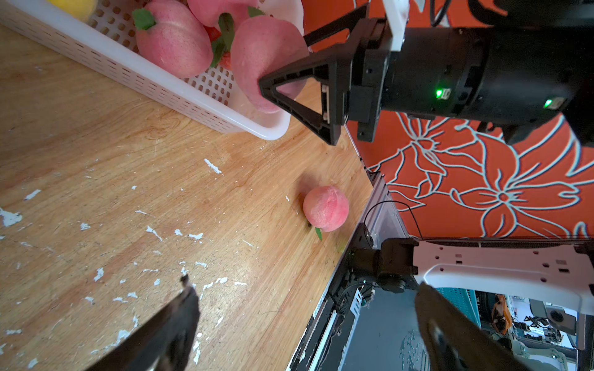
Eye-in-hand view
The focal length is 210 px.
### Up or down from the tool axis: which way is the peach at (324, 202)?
down

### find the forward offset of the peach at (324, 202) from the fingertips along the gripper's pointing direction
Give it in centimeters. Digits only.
23.7

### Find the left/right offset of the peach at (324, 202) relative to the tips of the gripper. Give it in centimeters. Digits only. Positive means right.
4.3

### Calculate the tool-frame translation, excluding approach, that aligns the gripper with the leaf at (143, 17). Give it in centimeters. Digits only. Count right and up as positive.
(-15.3, 12.9)

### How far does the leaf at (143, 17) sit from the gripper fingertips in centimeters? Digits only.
27.2

